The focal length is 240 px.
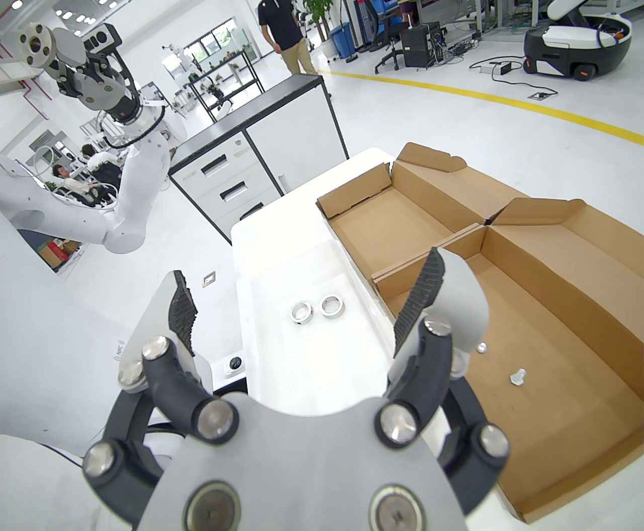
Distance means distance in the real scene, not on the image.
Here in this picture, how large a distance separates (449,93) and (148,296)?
3.308 meters

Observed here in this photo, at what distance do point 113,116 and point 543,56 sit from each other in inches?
114.36

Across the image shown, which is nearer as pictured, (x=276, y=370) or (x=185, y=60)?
(x=276, y=370)

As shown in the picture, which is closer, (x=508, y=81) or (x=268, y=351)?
(x=268, y=351)

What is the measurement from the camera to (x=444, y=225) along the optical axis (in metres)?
0.508

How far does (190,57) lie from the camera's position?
179.21 inches

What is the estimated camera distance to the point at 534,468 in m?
0.240

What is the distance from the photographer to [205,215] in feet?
3.754

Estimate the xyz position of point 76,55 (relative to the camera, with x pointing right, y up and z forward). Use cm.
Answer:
(-33.5, 29.1, 31.7)

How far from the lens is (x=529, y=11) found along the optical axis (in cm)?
258.2

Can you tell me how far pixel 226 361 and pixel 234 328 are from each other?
55.3 cm

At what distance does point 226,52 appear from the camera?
4834 millimetres

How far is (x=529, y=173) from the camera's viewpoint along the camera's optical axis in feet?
4.328

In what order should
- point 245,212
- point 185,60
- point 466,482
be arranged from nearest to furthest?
point 466,482
point 245,212
point 185,60

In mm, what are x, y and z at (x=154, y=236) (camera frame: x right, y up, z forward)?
(-1815, 240, 2811)

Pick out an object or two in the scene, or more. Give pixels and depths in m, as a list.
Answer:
- grey drawer cabinet (260, 166): 1.064 m

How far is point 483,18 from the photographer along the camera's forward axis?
2.834 metres

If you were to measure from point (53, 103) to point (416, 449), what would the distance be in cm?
740.6
